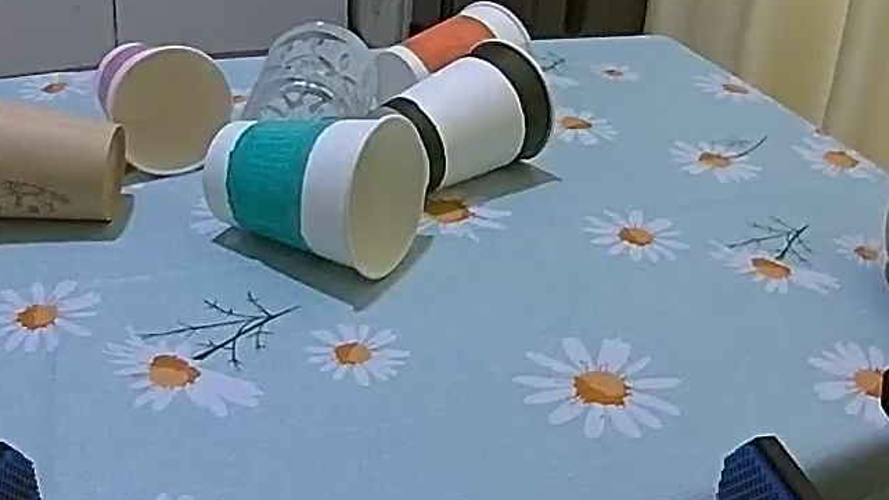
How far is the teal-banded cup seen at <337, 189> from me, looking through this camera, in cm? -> approximately 36.8 centimetres
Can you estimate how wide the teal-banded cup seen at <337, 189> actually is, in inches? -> approximately 2.4 inches
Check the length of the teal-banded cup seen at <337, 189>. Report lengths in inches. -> approximately 4.2 inches
